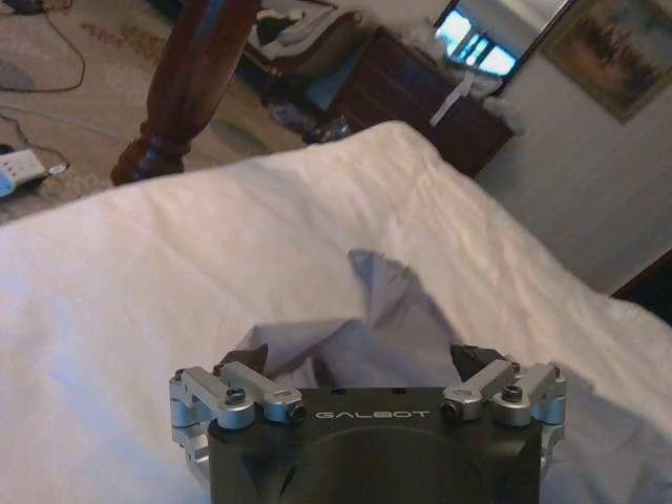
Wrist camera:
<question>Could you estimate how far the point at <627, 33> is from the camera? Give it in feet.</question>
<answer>around 9.2 feet</answer>
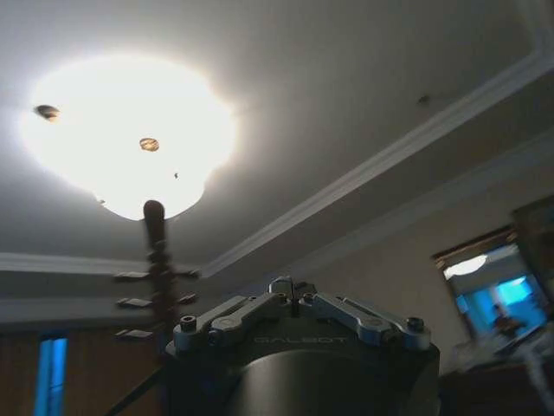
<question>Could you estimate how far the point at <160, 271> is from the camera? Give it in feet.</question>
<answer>around 3.4 feet</answer>
